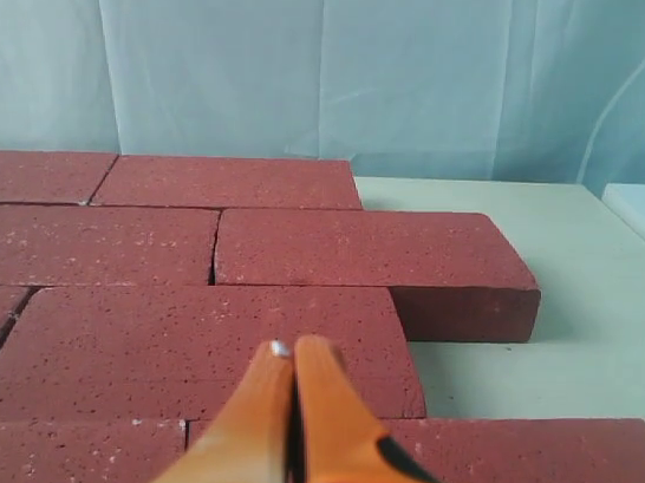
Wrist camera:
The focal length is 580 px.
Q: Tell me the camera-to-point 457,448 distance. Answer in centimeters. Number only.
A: 29.2
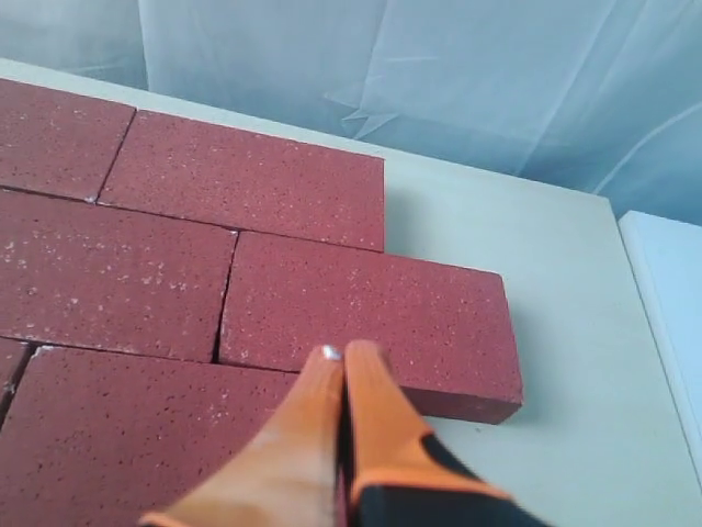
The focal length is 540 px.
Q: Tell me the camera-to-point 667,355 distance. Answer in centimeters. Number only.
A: 53.7
